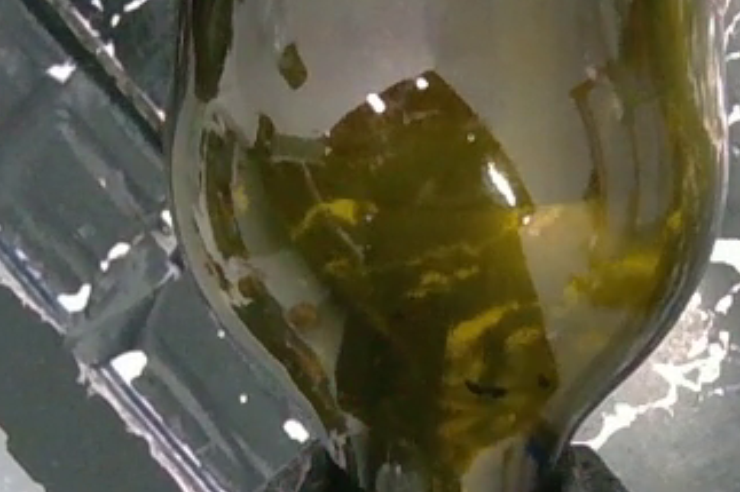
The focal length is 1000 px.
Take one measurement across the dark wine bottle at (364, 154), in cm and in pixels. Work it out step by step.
Actual span ~ 6.7 cm
Edges: (169, 140), (722, 182)
Apparent span = sqrt((722 - 169)**2 + (182 - 140)**2) = 555 px
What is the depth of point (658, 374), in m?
0.283
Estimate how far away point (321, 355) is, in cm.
11.4
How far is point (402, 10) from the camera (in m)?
0.103
